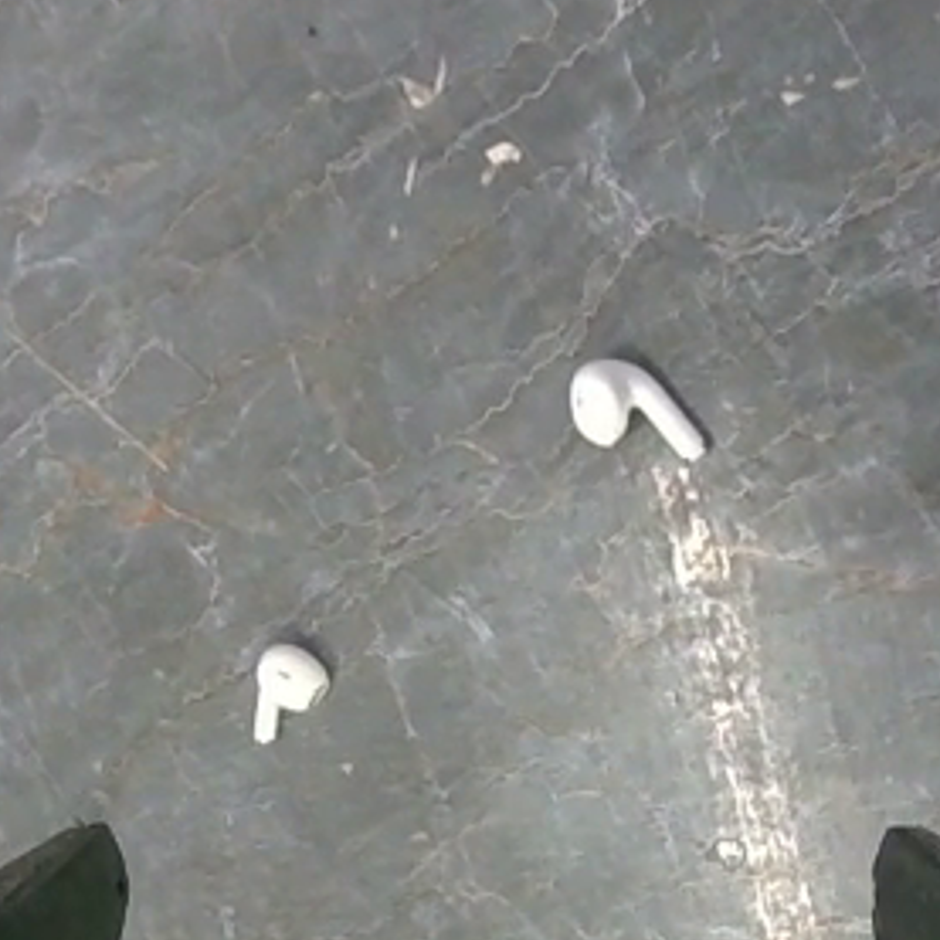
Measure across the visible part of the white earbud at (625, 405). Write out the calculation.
Physical size ≈ 2.5 cm
Endpoints: (572, 397), (686, 415)
Apparent size = √((686 − 572)² + (415 − 397)²) = 115 px
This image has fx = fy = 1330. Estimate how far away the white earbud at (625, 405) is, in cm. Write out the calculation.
Distance = focal length × physical size / apparent size = 1330 × 2.5 / 115 = 28.9 cm
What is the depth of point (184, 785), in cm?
37.4
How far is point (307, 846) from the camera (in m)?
0.361
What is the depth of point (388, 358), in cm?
31.5
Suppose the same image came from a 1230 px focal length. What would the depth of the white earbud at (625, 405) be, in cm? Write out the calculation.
Distance = focal length × physical size / apparent size = 1230 × 2.5 / 115 = 26.7 cm
